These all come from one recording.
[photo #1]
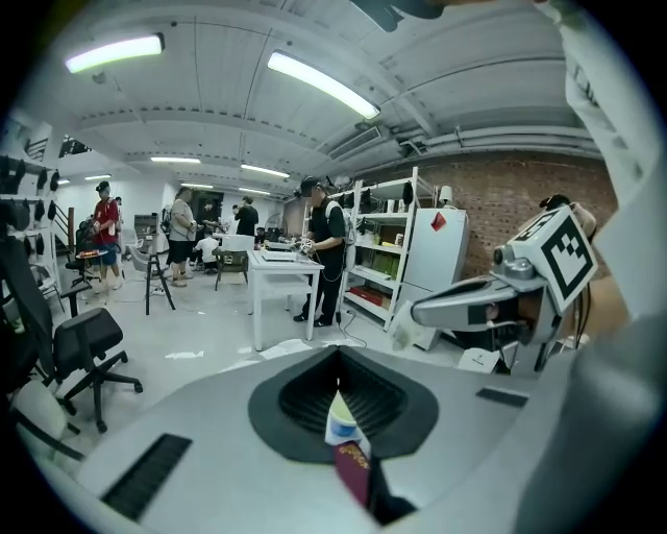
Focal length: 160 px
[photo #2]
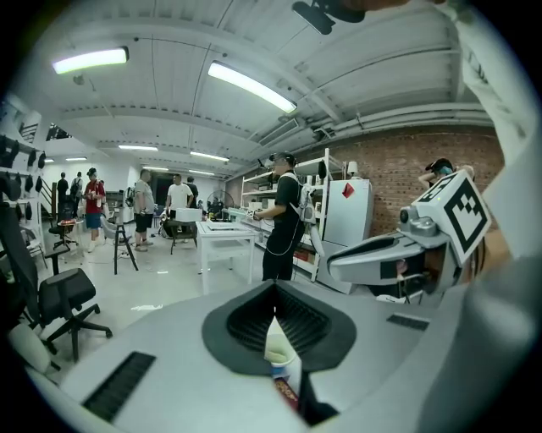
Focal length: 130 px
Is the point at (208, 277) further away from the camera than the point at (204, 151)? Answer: no
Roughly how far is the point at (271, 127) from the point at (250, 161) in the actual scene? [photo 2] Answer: 7.7 ft
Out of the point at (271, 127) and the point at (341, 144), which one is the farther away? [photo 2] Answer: the point at (271, 127)
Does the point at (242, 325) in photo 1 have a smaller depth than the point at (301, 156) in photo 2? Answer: yes
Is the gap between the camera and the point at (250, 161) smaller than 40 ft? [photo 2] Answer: yes
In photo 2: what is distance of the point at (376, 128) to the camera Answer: 4.7 ft
